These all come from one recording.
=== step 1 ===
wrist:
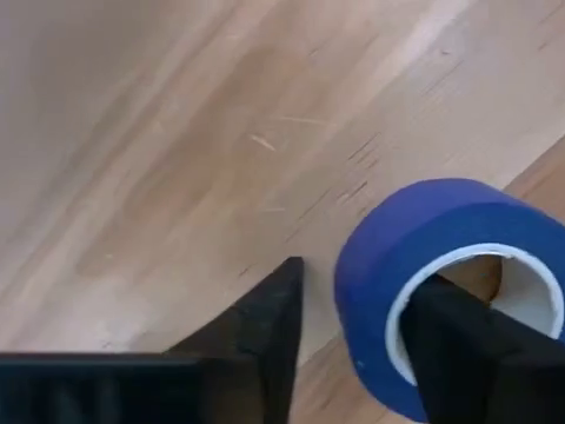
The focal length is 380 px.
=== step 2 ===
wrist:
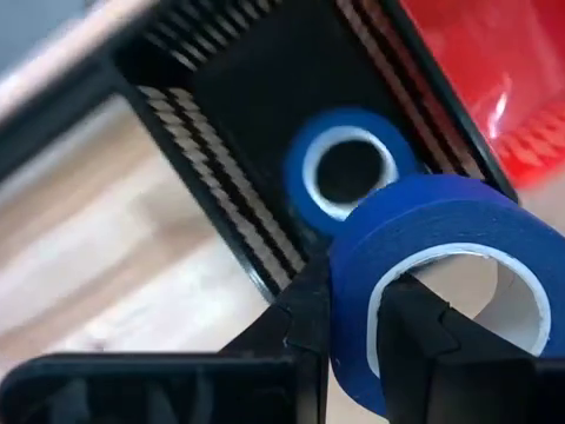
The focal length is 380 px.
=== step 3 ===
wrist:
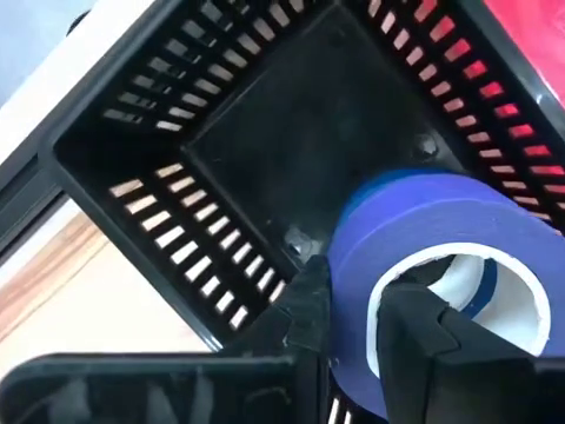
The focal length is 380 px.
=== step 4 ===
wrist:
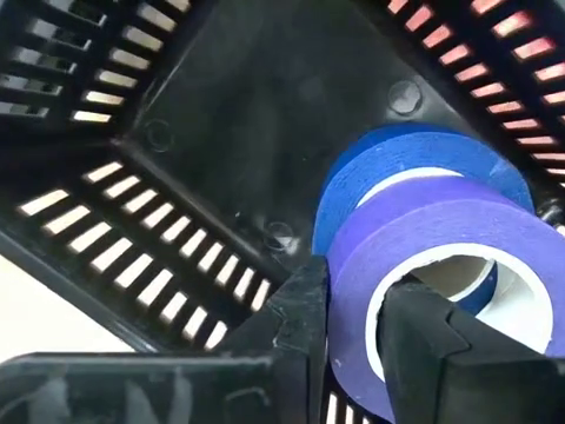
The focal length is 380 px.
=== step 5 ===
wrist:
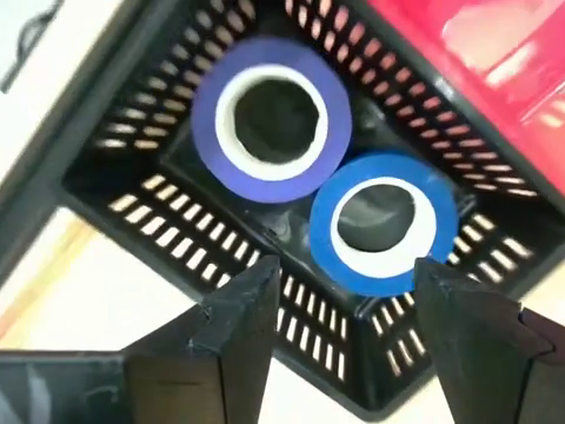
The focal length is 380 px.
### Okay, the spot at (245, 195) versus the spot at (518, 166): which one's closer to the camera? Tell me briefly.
It's the spot at (518, 166).

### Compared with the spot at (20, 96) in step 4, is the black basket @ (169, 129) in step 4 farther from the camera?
yes

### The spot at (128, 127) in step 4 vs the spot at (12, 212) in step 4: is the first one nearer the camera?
no

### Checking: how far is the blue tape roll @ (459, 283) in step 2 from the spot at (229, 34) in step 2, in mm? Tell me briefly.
They're about 187 mm apart.

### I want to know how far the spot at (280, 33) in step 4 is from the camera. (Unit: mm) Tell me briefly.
120 mm from the camera.

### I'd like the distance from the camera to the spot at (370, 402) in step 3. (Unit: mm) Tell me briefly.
Roughly 90 mm from the viewpoint.

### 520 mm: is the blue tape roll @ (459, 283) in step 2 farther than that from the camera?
no

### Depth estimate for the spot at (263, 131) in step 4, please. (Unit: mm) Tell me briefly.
Depth: 129 mm.

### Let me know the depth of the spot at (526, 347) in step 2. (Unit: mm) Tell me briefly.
It's roughly 82 mm from the lens.

